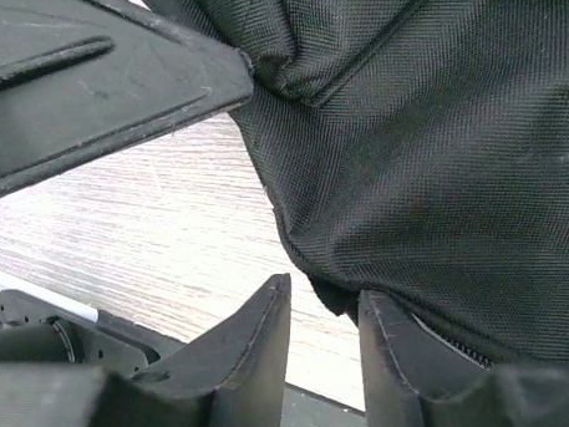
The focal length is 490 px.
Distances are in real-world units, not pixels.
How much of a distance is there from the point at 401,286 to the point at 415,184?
0.108ft

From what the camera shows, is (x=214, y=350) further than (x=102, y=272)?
No

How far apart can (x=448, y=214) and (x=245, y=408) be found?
9.5cm

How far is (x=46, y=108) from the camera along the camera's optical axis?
4.79 inches

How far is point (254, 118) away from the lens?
0.557 ft

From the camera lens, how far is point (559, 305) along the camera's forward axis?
14.2 cm

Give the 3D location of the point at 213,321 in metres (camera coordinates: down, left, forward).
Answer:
(0.065, 0.042, 0.295)

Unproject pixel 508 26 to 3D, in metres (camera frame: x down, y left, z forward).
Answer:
(-0.053, -0.064, 0.134)

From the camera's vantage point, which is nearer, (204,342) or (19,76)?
(204,342)

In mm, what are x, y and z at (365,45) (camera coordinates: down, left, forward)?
(-51, -25, 149)

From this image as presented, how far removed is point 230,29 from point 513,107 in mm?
92

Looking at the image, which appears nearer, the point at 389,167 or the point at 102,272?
the point at 389,167

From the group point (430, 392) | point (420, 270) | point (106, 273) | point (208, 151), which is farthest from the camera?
point (106, 273)

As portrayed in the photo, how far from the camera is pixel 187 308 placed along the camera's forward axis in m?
0.31

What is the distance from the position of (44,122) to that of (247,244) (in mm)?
167

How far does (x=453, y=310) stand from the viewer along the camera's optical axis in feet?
0.50

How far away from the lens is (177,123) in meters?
0.13

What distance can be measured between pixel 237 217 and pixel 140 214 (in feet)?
0.29

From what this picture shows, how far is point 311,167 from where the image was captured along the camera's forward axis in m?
0.16

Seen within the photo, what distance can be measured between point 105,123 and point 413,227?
91mm

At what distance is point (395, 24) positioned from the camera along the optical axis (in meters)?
0.14

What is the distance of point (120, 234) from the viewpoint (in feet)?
1.15

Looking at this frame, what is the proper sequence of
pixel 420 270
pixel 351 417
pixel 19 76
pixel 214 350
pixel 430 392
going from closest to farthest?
1. pixel 430 392
2. pixel 214 350
3. pixel 19 76
4. pixel 420 270
5. pixel 351 417
